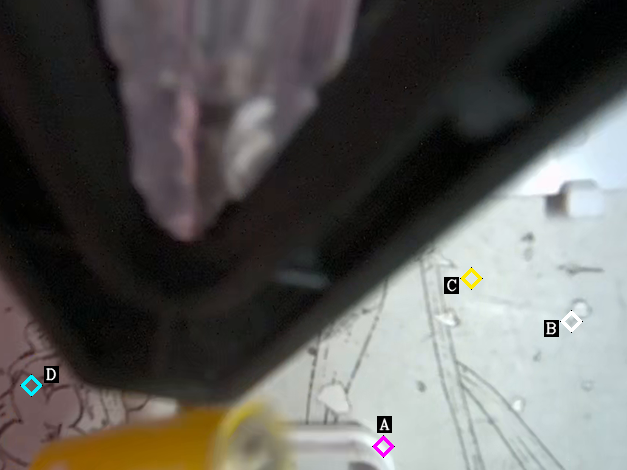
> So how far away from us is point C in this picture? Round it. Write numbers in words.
ten centimetres
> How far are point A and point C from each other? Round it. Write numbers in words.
three centimetres
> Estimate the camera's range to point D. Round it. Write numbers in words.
nine centimetres
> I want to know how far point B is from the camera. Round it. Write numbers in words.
ten centimetres
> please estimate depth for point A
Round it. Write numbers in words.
ten centimetres
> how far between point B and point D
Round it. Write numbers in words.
ten centimetres
